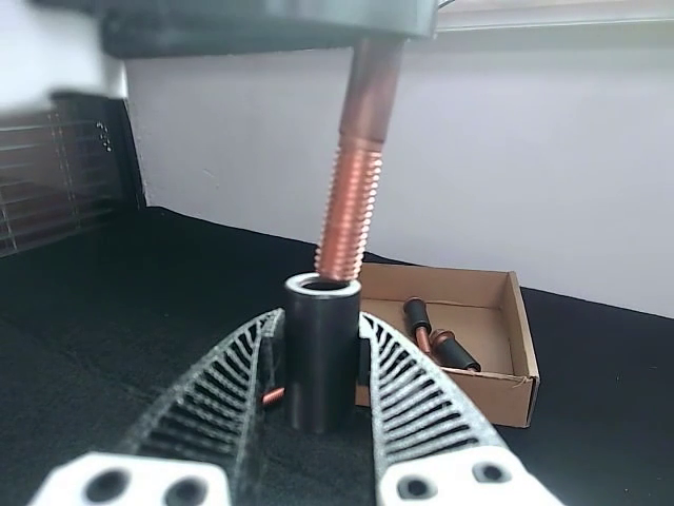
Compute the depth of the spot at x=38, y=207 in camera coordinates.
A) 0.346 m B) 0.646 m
B
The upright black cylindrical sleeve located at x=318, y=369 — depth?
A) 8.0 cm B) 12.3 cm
B
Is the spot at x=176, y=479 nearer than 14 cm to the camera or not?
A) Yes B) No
A
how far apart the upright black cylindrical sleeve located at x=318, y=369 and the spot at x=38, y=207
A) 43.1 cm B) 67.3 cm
B
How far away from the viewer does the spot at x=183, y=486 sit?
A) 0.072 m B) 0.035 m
A
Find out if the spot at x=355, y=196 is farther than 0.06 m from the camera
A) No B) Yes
B
